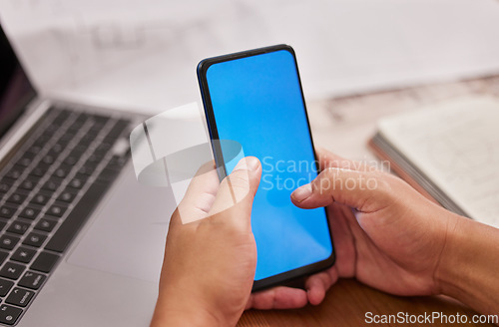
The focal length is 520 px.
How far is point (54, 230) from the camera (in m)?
0.379
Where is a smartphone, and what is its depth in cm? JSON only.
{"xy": [279, 149], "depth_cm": 34.6}
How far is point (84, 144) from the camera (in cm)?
44.2
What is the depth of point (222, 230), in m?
0.303
